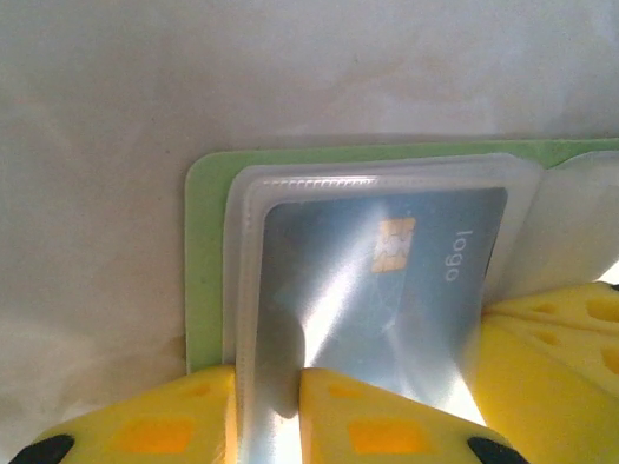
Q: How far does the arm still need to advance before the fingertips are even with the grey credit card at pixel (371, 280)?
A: 9 millimeters
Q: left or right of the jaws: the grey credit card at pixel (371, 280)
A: Right
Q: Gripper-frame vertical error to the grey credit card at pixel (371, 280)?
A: Up 21 millimeters
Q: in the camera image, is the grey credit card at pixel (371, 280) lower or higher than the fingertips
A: Higher
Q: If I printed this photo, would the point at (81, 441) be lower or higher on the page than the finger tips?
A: Lower
